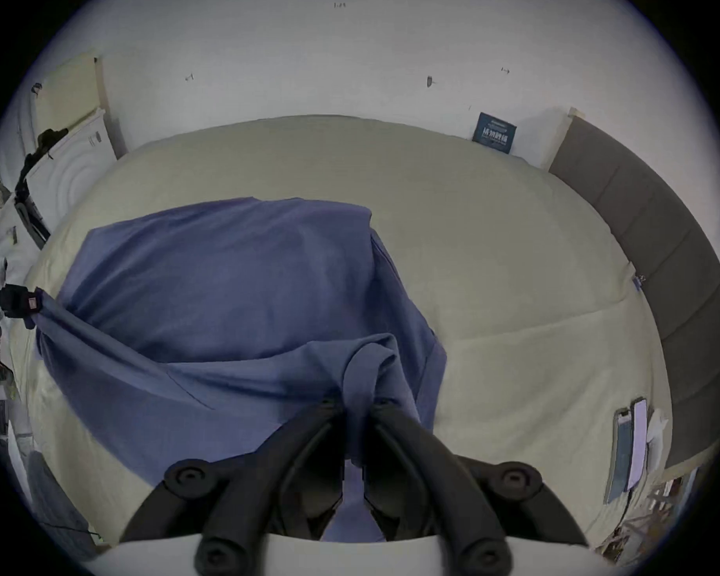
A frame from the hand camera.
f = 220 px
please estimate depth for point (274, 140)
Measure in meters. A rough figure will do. 0.44 m.
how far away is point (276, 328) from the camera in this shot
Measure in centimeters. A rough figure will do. 17 cm.
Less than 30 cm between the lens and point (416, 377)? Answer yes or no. Yes.
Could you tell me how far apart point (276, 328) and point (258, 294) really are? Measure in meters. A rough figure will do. 0.04 m.
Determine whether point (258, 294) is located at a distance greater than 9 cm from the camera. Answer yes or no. Yes.
